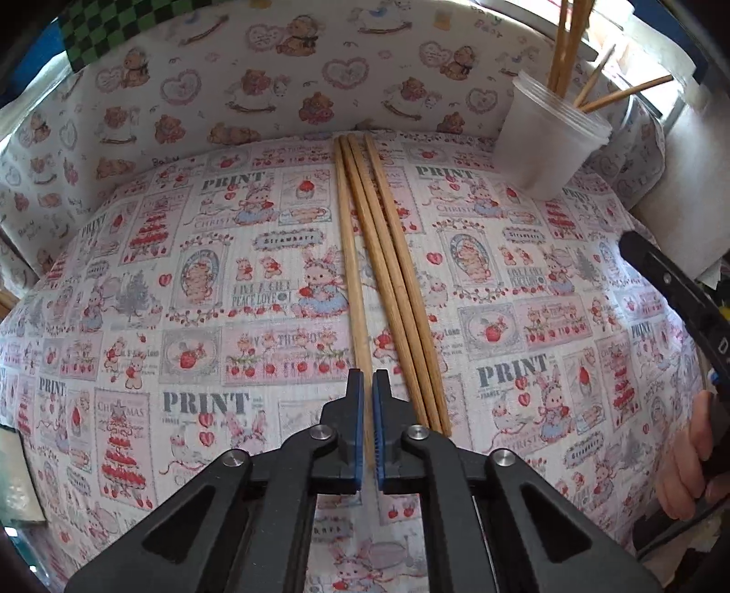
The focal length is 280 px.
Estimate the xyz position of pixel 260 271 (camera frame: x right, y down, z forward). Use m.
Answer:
(-0.061, -0.020, 0.159)

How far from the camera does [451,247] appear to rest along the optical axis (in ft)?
0.584

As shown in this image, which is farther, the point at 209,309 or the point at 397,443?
the point at 209,309

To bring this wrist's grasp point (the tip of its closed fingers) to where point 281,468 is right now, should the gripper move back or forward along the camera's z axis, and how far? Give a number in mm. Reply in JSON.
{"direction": "back", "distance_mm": 71}

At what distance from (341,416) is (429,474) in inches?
1.44

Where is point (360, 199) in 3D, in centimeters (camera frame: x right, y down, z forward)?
(-0.2, -7.2, 18.3)

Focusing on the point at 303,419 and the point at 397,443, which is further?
the point at 303,419

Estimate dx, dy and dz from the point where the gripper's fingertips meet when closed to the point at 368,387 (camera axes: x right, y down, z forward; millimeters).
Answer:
(3, 6, 3)

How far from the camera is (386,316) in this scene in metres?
0.153

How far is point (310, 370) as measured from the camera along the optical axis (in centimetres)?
13.8

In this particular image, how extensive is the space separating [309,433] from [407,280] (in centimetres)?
10.6

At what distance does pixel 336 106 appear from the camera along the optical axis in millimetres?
197

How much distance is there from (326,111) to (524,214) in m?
0.192

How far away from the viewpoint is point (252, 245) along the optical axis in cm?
16.6

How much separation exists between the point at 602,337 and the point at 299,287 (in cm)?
22.8

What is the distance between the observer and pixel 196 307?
14.6cm

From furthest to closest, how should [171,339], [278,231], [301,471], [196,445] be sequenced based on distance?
[278,231] → [171,339] → [196,445] → [301,471]

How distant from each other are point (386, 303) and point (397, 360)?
0.031 m

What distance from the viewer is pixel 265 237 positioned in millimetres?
169

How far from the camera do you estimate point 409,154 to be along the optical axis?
0.717 ft

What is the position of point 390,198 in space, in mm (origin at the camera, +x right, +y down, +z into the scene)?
(19, -73, 183)

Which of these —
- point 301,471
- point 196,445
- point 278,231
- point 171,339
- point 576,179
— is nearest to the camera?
point 301,471

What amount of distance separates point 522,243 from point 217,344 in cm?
21.9

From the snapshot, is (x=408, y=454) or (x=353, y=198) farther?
(x=353, y=198)

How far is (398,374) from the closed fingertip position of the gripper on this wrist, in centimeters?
2.1

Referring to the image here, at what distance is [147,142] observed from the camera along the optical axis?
0.536ft

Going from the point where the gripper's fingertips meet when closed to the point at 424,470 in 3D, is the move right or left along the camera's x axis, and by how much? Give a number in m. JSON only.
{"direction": "right", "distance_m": 0.017}
